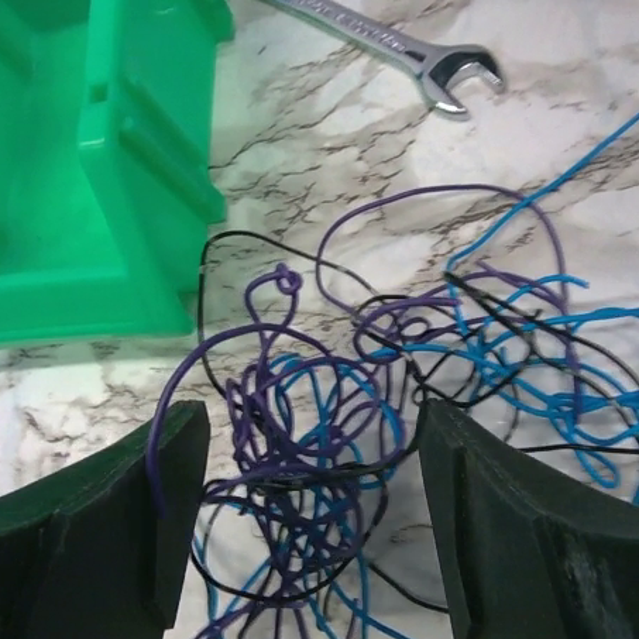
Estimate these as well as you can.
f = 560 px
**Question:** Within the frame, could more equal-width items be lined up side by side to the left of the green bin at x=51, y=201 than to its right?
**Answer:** No

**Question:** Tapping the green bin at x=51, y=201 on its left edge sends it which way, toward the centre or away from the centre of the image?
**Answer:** Toward the centre

